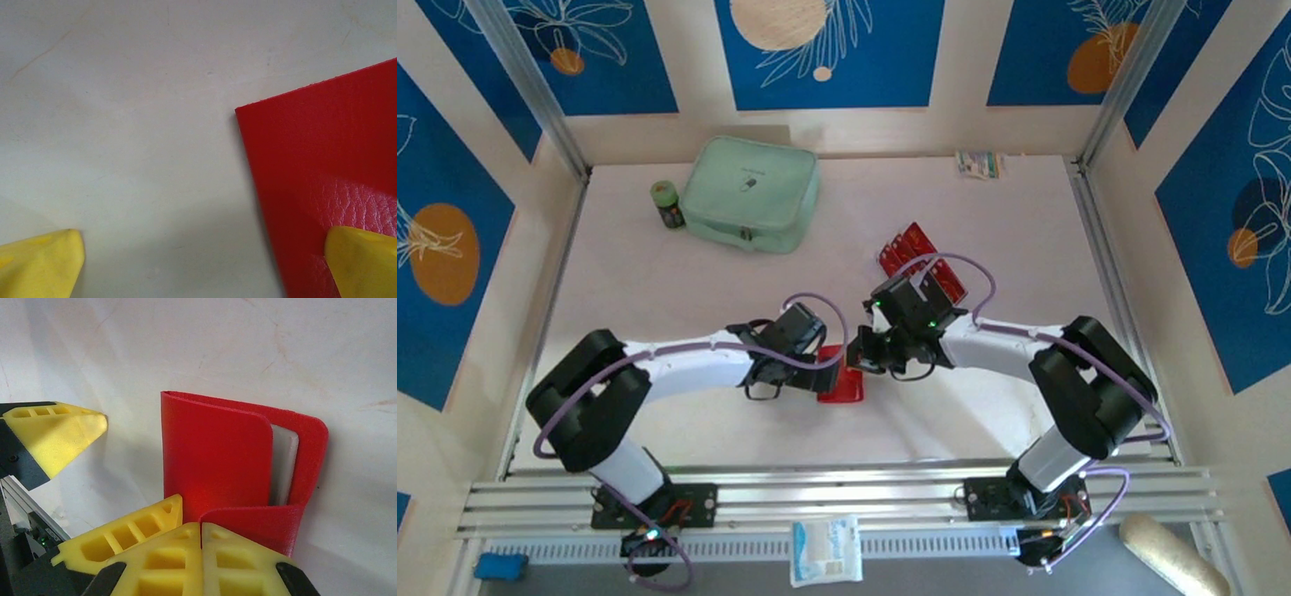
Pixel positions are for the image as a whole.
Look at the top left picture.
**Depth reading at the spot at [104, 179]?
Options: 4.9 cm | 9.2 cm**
9.2 cm

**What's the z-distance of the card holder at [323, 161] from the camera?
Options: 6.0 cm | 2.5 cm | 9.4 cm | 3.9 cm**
9.4 cm

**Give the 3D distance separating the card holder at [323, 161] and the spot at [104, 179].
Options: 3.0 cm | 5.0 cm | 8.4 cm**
8.4 cm

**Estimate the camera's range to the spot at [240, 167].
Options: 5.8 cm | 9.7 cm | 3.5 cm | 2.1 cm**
9.7 cm

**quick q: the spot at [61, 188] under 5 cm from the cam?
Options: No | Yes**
No

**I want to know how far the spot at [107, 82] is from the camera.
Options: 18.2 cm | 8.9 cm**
8.9 cm

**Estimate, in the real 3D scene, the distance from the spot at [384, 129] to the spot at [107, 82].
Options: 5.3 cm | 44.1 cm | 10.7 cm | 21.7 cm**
10.7 cm

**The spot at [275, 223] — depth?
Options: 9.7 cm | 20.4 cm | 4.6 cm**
9.7 cm

